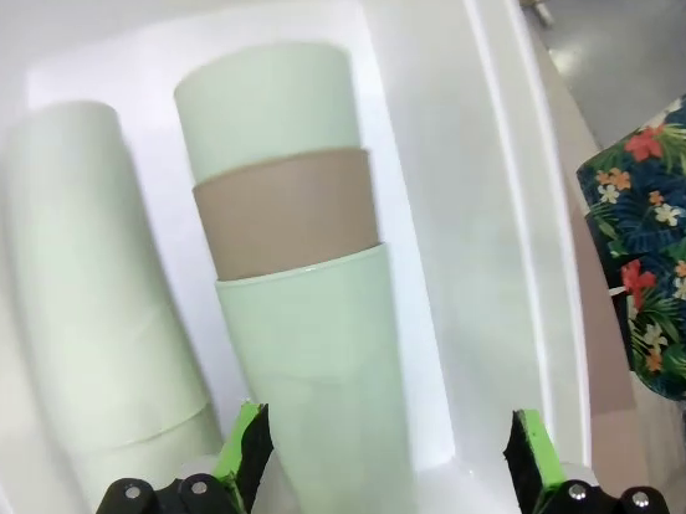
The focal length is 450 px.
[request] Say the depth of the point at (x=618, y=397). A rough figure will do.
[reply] Estimated at 0.40 m.
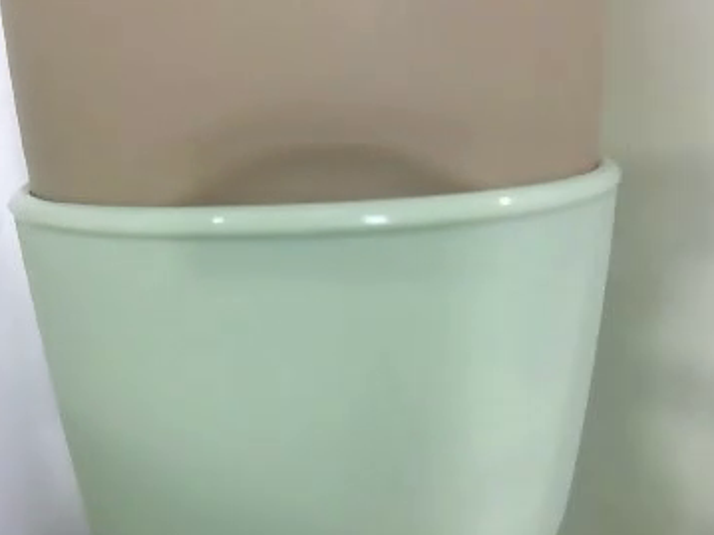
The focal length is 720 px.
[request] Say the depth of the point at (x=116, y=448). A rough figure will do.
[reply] Estimated at 0.07 m.
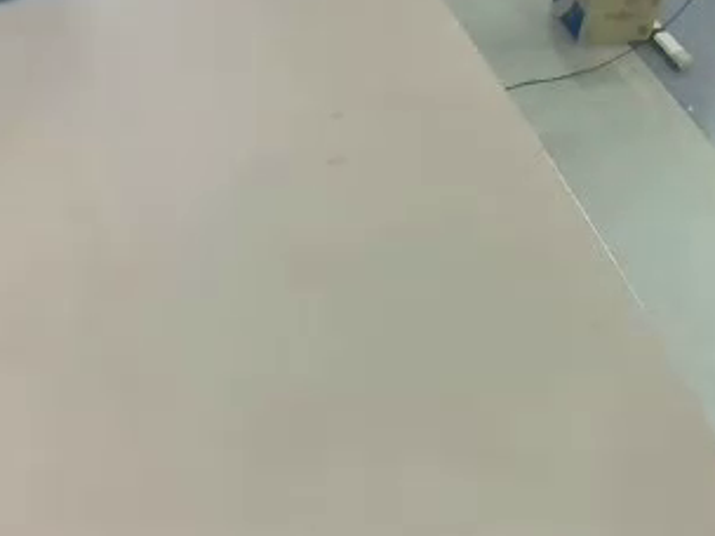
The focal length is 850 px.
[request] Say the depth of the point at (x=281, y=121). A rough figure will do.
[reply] Estimated at 0.78 m.
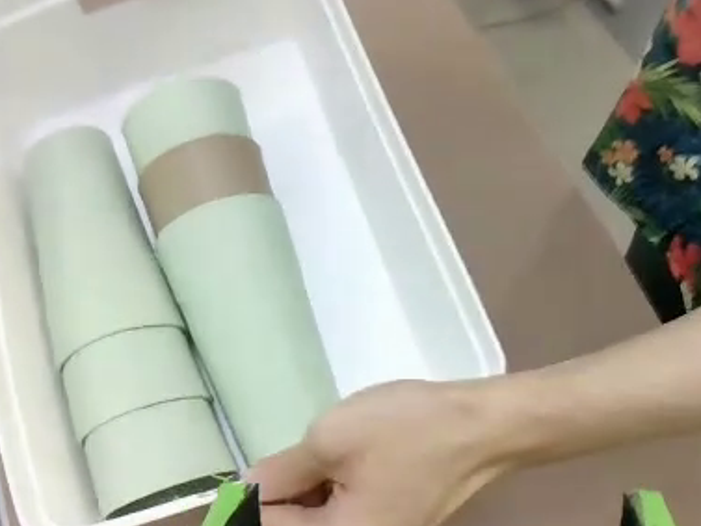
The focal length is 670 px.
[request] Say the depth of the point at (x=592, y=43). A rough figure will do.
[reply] Estimated at 2.20 m.
